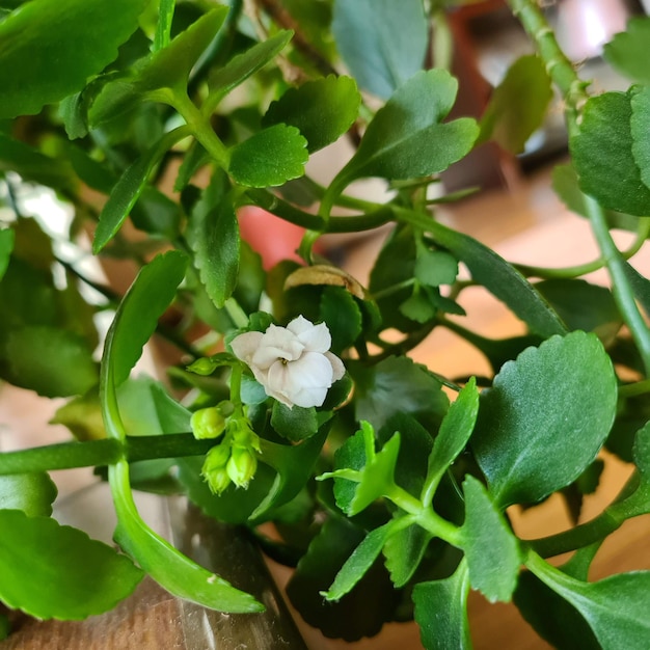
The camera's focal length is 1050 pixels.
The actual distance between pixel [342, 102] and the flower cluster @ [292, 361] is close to 4.5 centimeters.
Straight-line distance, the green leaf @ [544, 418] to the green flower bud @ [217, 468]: 5.3 centimeters.
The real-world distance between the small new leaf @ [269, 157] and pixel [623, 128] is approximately 5.7 centimeters.
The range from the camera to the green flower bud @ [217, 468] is 17.2 centimeters.
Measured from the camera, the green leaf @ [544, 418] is 15.6 centimeters away.
